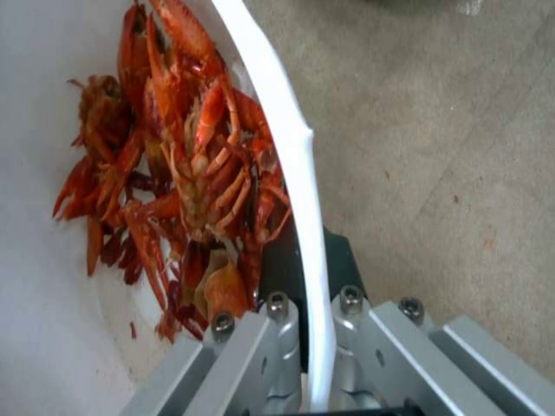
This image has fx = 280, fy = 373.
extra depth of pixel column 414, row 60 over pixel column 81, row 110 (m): 0.462
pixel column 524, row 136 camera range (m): 0.602
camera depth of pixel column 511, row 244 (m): 0.628
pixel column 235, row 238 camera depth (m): 0.166
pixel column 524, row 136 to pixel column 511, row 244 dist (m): 0.179
